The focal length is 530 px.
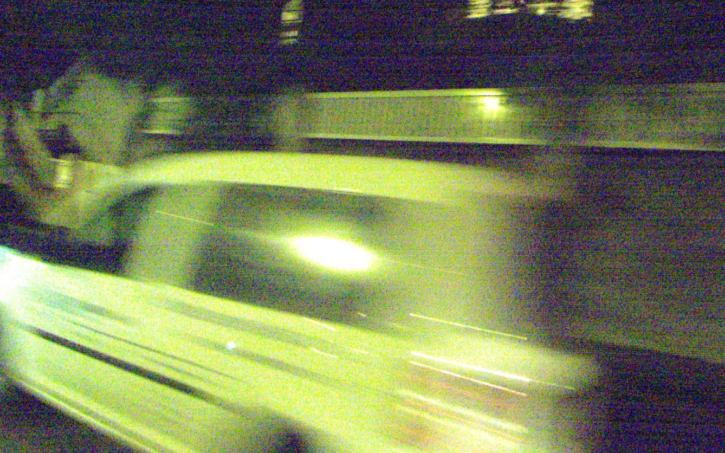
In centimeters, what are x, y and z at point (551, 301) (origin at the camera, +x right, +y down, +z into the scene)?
(83, 32, 229)

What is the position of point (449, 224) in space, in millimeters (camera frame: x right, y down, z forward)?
(338, -9, 2047)

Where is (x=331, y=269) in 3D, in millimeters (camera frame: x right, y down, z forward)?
(-123, 164, 2168)

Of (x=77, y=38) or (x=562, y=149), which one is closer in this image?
(x=562, y=149)

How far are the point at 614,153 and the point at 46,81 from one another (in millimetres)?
17677

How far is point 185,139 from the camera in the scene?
9.32m

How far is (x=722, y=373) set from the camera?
179 inches

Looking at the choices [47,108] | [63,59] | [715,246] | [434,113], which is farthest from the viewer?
[63,59]

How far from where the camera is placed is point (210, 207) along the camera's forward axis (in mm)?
2721

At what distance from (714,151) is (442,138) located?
9.71 feet

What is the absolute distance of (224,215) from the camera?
2.67m

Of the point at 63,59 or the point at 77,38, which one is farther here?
the point at 63,59

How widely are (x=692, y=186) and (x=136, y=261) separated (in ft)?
15.6

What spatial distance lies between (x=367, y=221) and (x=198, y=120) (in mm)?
6375

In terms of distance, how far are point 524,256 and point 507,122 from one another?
4.34m

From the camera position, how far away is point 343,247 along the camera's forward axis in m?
2.20

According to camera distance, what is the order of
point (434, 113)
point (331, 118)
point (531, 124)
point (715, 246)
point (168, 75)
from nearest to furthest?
point (715, 246) < point (531, 124) < point (434, 113) < point (331, 118) < point (168, 75)

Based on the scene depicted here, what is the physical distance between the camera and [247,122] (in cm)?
851

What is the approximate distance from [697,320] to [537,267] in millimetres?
3483

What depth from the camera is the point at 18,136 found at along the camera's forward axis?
13.3 meters

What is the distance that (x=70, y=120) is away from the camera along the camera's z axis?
15091 millimetres

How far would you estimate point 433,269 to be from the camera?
6.51 ft

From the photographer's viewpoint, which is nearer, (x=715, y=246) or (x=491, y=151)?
(x=715, y=246)
